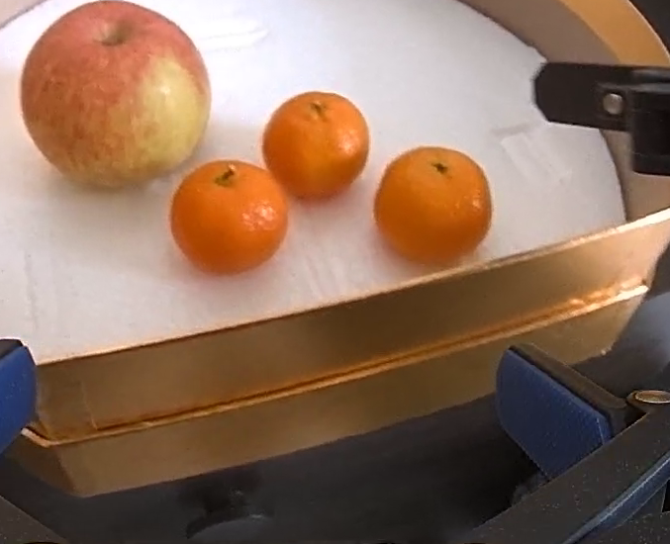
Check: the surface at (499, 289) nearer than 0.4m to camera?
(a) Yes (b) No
a
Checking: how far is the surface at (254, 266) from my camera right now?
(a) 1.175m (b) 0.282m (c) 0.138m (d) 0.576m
b
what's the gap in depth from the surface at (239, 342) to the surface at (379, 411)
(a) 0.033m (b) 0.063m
b
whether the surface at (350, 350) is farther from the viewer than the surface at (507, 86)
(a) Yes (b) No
b
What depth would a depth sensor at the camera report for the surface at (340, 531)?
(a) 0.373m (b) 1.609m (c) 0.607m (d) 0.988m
a
